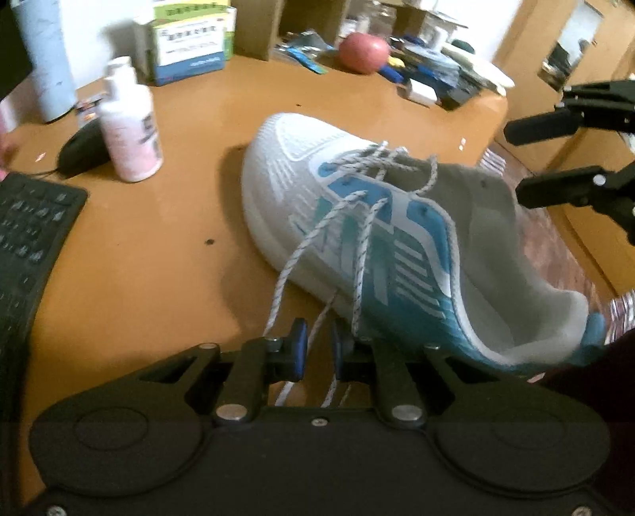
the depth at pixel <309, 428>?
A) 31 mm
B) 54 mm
B) 54 mm
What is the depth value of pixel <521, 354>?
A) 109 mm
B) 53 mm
A) 109 mm
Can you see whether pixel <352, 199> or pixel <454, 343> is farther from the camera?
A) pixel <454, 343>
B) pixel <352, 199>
B) pixel <352, 199>
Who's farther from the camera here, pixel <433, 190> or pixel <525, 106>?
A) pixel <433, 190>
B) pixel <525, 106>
B) pixel <525, 106>
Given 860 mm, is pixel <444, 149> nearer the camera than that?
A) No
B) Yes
B) Yes
